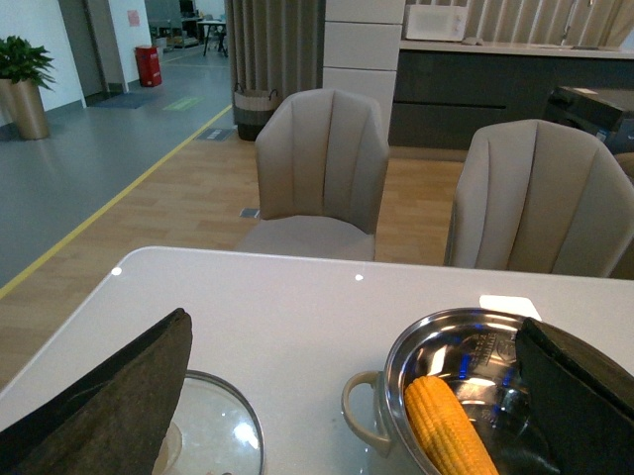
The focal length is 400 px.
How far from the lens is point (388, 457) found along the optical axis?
331 mm

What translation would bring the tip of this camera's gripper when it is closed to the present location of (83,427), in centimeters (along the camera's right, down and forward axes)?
(-4.6, 0.8, -4.0)

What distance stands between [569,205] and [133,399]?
1290 mm

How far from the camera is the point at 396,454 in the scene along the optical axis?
0.319 meters

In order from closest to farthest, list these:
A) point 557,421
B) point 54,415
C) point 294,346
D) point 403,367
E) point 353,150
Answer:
1. point 54,415
2. point 557,421
3. point 403,367
4. point 294,346
5. point 353,150

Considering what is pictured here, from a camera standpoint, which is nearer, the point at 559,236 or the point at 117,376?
the point at 117,376

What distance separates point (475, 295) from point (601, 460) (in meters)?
0.667

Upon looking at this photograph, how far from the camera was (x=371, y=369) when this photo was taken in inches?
21.36

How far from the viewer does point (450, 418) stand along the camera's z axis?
349 millimetres

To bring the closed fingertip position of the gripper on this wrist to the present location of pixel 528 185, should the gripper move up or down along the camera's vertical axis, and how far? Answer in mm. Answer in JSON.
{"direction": "up", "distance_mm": 189}

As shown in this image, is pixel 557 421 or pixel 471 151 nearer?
pixel 557 421

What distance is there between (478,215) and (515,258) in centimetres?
23.9

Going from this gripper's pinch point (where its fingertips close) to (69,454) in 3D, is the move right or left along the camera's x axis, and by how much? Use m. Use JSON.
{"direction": "left", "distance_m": 0.046}

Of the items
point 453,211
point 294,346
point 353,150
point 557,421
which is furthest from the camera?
point 353,150

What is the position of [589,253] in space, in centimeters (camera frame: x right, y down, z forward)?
(77.3, 3.0, 110.5)

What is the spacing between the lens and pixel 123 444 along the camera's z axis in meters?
0.072

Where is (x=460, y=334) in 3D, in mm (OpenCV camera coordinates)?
(155, 98, 423)

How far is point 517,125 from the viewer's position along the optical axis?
113.1 centimetres

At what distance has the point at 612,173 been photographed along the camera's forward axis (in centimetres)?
101.5

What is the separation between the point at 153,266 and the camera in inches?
29.14

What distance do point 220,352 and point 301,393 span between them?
0.135 metres

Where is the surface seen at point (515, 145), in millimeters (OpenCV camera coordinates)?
(567, -277, 1115)

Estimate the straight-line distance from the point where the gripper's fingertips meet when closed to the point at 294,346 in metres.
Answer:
0.496

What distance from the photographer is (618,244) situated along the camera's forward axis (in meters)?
1.025

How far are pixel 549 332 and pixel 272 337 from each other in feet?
1.739

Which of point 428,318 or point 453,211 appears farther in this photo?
point 453,211

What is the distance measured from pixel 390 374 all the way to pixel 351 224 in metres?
1.179
